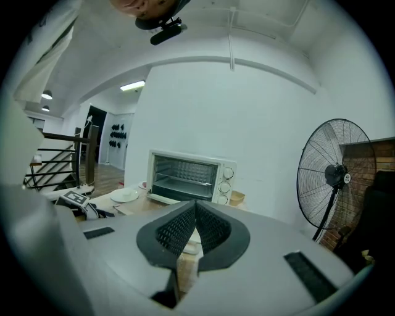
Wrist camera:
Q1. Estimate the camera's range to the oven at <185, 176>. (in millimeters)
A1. ~654 millimeters

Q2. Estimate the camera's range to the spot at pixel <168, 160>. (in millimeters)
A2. ~593 millimeters

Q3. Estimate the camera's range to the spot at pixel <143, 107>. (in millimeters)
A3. ~875 millimeters

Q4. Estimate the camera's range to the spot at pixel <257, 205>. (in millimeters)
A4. ~678 millimeters

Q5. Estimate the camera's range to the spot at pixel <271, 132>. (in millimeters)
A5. ~676 millimeters

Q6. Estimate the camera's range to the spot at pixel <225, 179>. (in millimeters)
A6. ~387 millimeters

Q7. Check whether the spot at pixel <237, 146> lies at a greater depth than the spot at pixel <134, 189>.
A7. Yes

